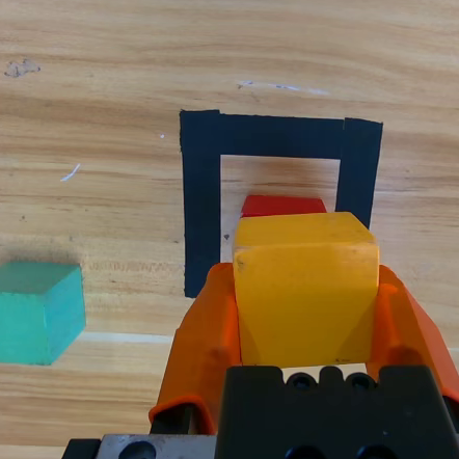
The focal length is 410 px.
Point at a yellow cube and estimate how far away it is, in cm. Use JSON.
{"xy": [306, 269], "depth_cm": 11.4}
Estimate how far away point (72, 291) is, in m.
0.223
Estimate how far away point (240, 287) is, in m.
0.114
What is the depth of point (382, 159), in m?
0.212
